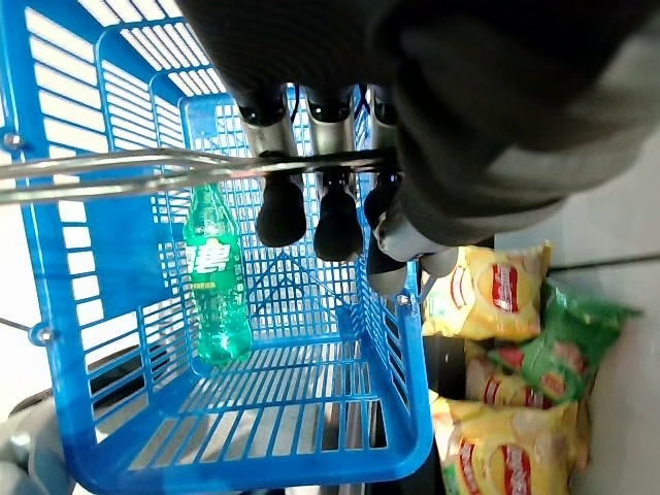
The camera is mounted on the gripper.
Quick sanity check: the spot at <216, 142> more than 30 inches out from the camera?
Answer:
no
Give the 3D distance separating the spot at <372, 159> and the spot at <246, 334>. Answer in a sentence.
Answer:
The spot at <372, 159> and the spot at <246, 334> sit about 12.5 inches from each other.
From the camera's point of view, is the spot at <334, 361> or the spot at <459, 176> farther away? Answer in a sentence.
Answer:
Given the spot at <459, 176> and the spot at <334, 361>, the farther one from the lens is the spot at <334, 361>.
